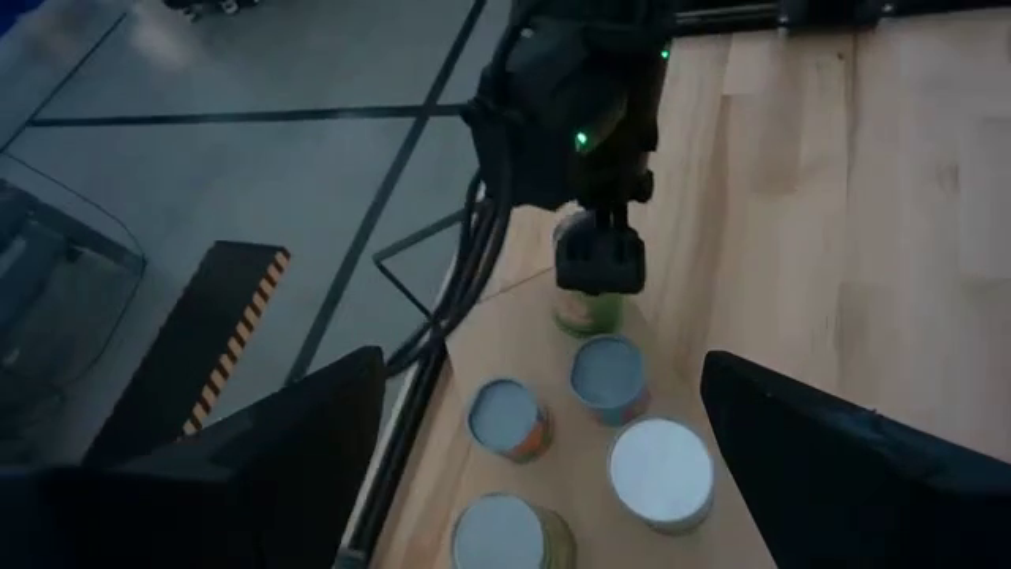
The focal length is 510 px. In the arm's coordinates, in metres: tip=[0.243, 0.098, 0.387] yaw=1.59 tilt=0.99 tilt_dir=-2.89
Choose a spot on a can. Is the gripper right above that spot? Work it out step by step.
Can: pixel (661, 474)
Going straight down, the gripper lands: below the image
Error right in the image ≈ 0.003 m
Error up in the image ≈ 0.042 m
Image right, in the arm's axes = (cos(yaw), sin(yaw)) = (cos(1.59), sin(1.59)) = (-0.019, 1.000)
Image up, in the arm's axes = (-sin(yaw), cos(yaw)) = (-1.000, -0.019)
Move = error right * image right + error up * image up = 0.003 * (-0.019, 1.000) + 0.042 * (-1.000, -0.019) = (-0.042, 0.002) m
Goal = tip + move = (0.243, 0.098) + (-0.042, 0.002) = (0.201, 0.100) m
Distance to move = sqrt((-0.042)^2 + 0.002^2) = 0.042 m
Lined up (within 0.02 m)? 0.042 >= 0.02, so no
